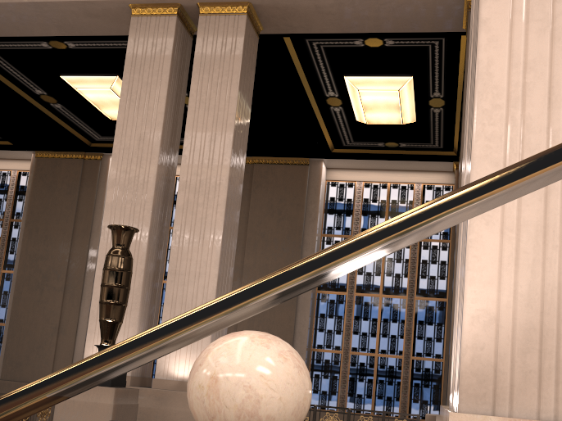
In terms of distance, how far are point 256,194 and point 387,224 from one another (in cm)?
1495

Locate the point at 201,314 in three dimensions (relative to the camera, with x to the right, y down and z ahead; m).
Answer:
(-0.21, 0.28, 1.91)

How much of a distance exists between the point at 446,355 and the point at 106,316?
8.95 m

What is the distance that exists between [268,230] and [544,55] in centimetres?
1401

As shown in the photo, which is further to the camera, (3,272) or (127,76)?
(3,272)

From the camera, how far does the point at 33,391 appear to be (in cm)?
195

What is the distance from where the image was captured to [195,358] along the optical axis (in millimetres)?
9193

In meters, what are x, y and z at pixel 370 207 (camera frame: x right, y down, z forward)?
(2.09, -0.06, 16.82)

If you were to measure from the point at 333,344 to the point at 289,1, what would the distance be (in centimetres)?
848

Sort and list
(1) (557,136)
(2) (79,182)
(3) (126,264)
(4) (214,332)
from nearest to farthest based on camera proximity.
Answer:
(4) (214,332)
(1) (557,136)
(3) (126,264)
(2) (79,182)

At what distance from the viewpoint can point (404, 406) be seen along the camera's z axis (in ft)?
50.8

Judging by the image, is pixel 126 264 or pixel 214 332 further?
pixel 126 264

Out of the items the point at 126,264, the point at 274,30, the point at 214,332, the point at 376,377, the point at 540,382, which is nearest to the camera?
the point at 214,332

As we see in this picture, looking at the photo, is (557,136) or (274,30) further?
(274,30)

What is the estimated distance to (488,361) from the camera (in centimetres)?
235

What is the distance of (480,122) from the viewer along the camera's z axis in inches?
101

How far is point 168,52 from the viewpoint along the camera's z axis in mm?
10420

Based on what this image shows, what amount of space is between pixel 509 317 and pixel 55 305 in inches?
633

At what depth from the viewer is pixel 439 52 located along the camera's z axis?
11.5 metres

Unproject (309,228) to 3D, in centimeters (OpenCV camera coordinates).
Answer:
(64, 43, 1639)

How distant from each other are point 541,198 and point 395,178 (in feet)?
47.6

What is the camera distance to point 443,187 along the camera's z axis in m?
16.6

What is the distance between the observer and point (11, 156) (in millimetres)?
18964
